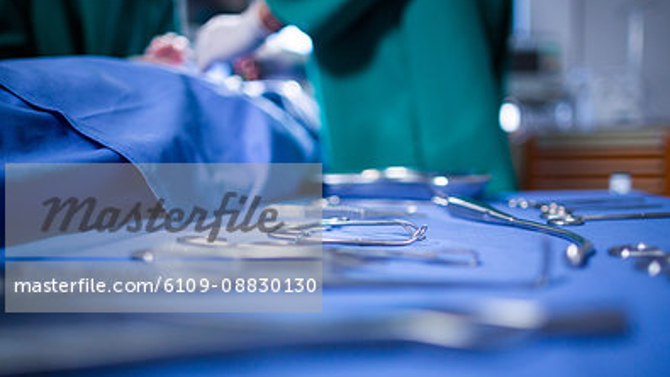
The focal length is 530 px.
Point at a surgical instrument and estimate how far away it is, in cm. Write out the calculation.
Pixel: (299, 253)
Edges: (133, 253), (479, 260)
Apparent span = sqrt((479 - 133)**2 + (260 - 253)**2) = 346 px
Actual span ~ 20.7 cm
Distance = focal length * actual span / apparent span = 530 * 20.7 / 346 = 31.7 cm
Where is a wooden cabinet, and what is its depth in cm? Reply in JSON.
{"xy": [603, 160], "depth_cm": 160.2}
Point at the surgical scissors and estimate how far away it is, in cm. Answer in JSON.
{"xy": [619, 218], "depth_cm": 43.4}
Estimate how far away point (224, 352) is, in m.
0.218
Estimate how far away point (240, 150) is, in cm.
53.9
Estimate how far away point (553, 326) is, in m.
0.221
